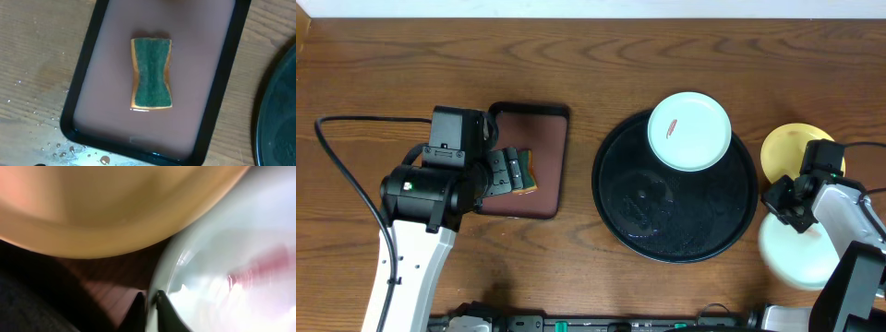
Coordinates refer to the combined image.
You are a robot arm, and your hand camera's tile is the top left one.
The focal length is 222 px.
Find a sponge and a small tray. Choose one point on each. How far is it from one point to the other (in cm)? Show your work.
Sponge: pixel (152, 73), depth ≈ 28.4 cm
Small tray: pixel (195, 65), depth ≈ 31.5 cm
Gap in the image plane ≈ 6.4 cm
Depth gap = 31.5 - 28.4 = 3.1 cm
Distance = √(gap in the image plane² + depth gap²) = √(6.4² + 3.1²) = 7.1 cm
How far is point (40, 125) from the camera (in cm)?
30.3
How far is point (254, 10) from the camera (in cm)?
32.4
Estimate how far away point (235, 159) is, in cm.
32.5
